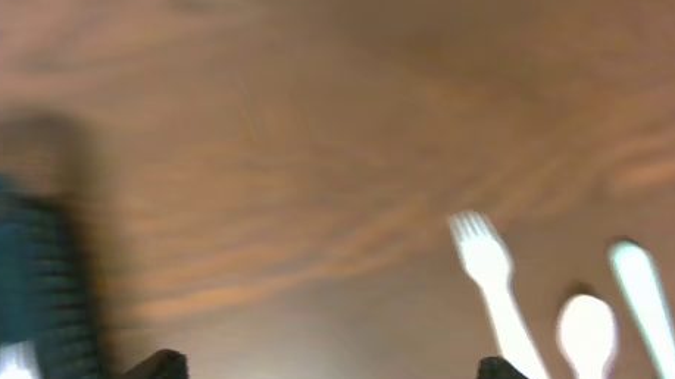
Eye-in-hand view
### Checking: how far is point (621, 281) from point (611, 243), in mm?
Just about 29 millimetres.

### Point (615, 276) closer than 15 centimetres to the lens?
Nope

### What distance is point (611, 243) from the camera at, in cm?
Looks like 35.9 centimetres.

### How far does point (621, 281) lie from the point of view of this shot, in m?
The camera is 0.353 metres from point (621, 281).

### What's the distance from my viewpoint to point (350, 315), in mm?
Approximately 361 millimetres.

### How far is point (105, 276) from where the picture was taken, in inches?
Roughly 14.7 inches from the viewpoint.

